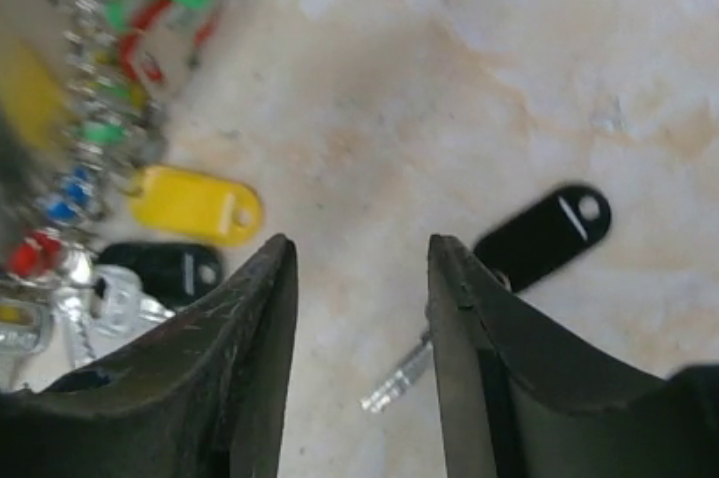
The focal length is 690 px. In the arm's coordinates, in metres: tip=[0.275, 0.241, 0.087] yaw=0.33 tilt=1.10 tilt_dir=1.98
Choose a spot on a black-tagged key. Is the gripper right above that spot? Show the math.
Black-tagged key: at (565, 223)
Spot straight below the gripper: (406, 269)
Offset right in the picture ≈ 0.051 m
Offset up in the picture ≈ 0.013 m
Picture right, in the arm's axes = (cos(yaw), sin(yaw)) = (cos(0.33), sin(0.33)) = (0.946, 0.324)
Picture up, in the arm's axes = (-sin(yaw), cos(yaw)) = (-0.324, 0.946)
Move = offset right * picture right + offset up * picture up = 0.051 * (0.946, 0.324) + 0.013 * (-0.324, 0.946) = (0.044, 0.029) m
Goal = tip + move = (0.275, 0.241) + (0.044, 0.029) = (0.319, 0.270) m
Length of the move = sqrt(0.044^2 + 0.029^2) = 0.053 m
Lined up (within 0.02 m)? 0.053 >= 0.02, so no
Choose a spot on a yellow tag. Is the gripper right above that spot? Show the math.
Yellow tag: at (186, 202)
Spot straight below the gripper: (406, 269)
Offset right in the picture ≈ -0.076 m
Offset up in the picture ≈ 0.023 m
Picture right, in the arm's axes = (cos(yaw), sin(yaw)) = (cos(0.33), sin(0.33)) = (0.946, 0.324)
Picture up, in the arm's axes = (-sin(yaw), cos(yaw)) = (-0.324, 0.946)
Move = offset right * picture right + offset up * picture up = -0.076 * (0.946, 0.324) + 0.023 * (-0.324, 0.946) = (-0.079, -0.003) m
Goal = tip + move = (0.275, 0.241) + (-0.079, -0.003) = (0.196, 0.238) m
Length of the move = sqrt((-0.079)^2 + (-0.003)^2) = 0.079 m
Lined up (within 0.02 m)? 0.079 >= 0.02, so no
